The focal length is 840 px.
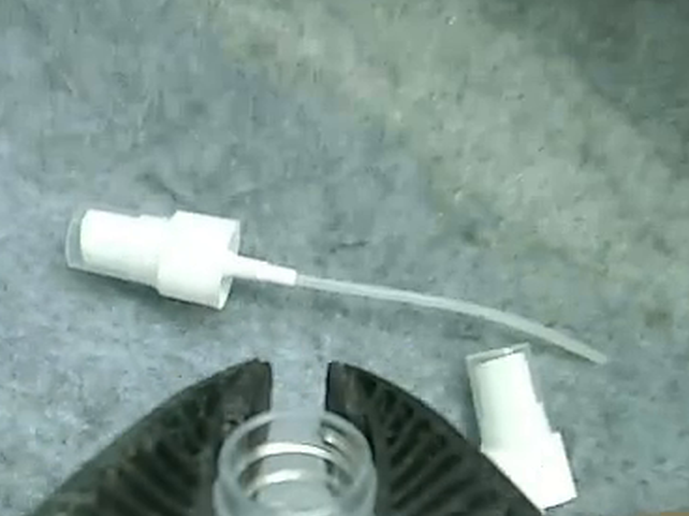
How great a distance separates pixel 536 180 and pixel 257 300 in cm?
8.8

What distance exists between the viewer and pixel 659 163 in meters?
0.247

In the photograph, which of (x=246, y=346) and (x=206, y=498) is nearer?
(x=206, y=498)

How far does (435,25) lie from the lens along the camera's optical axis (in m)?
0.245

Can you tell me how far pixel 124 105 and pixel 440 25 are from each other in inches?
3.70

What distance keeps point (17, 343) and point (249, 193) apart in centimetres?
7.4

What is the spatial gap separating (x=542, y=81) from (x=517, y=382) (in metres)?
0.089

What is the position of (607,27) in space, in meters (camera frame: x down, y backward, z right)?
(-0.069, -0.248, 0.078)

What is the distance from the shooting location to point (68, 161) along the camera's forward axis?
0.235 m

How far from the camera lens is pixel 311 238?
23.8 centimetres

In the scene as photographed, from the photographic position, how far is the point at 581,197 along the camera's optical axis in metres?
0.245

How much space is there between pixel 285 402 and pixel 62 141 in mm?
96

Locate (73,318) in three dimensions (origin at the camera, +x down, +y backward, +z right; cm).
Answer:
(1.7, -23.2, -7.4)

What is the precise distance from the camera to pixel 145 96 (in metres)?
0.238

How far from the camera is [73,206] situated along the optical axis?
23.4 cm

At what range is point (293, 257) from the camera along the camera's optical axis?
0.237 m

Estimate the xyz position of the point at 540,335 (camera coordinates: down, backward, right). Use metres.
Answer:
(0.022, -0.241, 0.056)

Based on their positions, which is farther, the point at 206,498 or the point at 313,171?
the point at 313,171

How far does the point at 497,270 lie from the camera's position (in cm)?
24.2

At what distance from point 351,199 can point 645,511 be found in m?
0.120

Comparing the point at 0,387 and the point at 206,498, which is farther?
the point at 0,387
